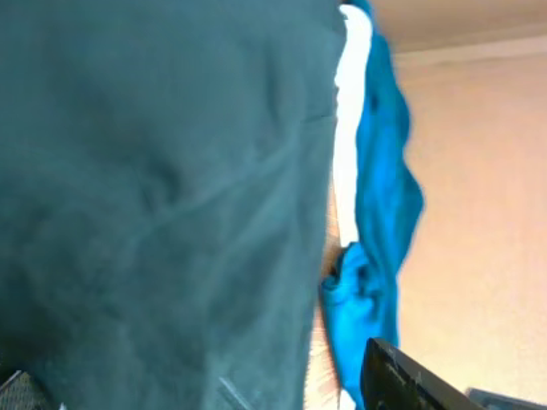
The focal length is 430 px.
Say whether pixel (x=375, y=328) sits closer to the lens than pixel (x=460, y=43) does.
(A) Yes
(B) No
(A) Yes
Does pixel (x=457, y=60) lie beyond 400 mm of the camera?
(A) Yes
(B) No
(A) Yes
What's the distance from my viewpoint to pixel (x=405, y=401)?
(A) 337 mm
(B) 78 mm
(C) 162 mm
(B) 78 mm
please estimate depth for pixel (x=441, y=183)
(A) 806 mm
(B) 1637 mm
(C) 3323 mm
(A) 806 mm
